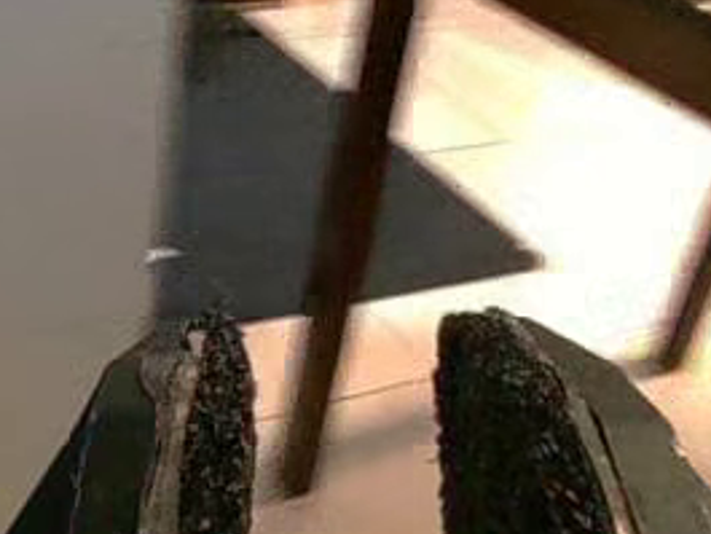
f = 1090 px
> Which has the lower depth value, the spot at pixel (334, 382) or the spot at pixel (167, 71)?
Comparing the spot at pixel (334, 382) and the spot at pixel (167, 71), the smaller distance from the camera belongs to the spot at pixel (167, 71).
> Please compute the straight-line distance between the spot at pixel (698, 9) and the spot at pixel (127, 210).
Between the spot at pixel (698, 9) and the spot at pixel (127, 210), the distance is 0.390 m.
> The spot at pixel (698, 9) closer than 1.7 m to the lens?
yes
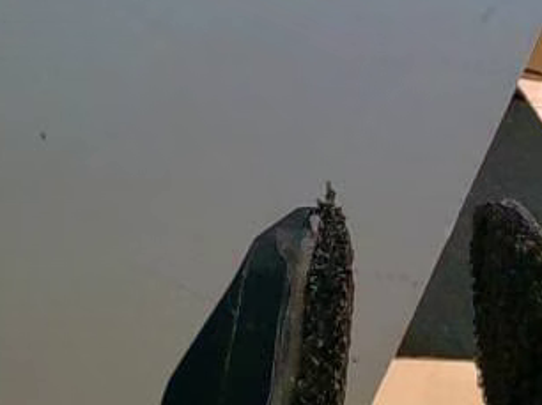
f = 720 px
> Which has the lower depth value, the spot at pixel (190, 368) or the spot at pixel (45, 50)?
Comparing the spot at pixel (190, 368) and the spot at pixel (45, 50), the smaller distance from the camera belongs to the spot at pixel (190, 368).
> Please compute the straight-line distance between the spot at pixel (190, 368) and the spot at pixel (394, 53).
Between the spot at pixel (190, 368) and the spot at pixel (394, 53), the distance is 0.234 m.
> The spot at pixel (464, 43) closer than 0.1 m to the lens?
no
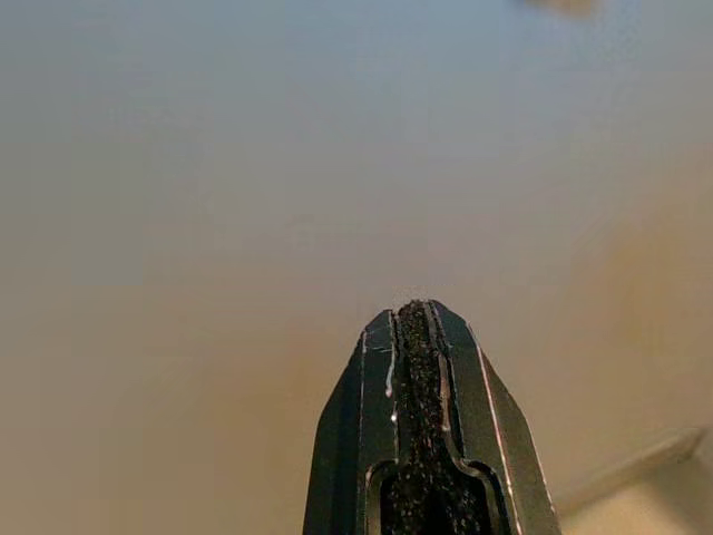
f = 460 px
> Which has the lower depth value, the spot at pixel (546, 514) or the spot at pixel (624, 493)?
Comparing the spot at pixel (546, 514) and the spot at pixel (624, 493), the smaller distance from the camera belongs to the spot at pixel (546, 514).
> Please compute the straight-line distance between the spot at pixel (519, 444) and the spot at pixel (488, 497).
Between the spot at pixel (519, 444) and the spot at pixel (488, 497), the distance is 0.010 m.
> The spot at pixel (387, 390) closer than 0.03 m to the lens?
no
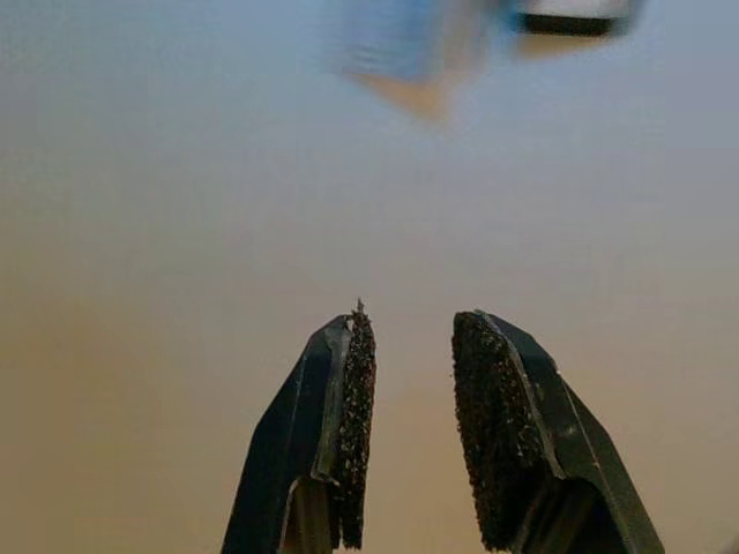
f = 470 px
> Please compute the straight-line distance between the spot at pixel (572, 444) and the spot at pixel (502, 241).
Between the spot at pixel (572, 444) and the spot at pixel (502, 241), the distance is 0.187 m.
> The spot at pixel (502, 241) closer than 0.6 m to the lens?
yes
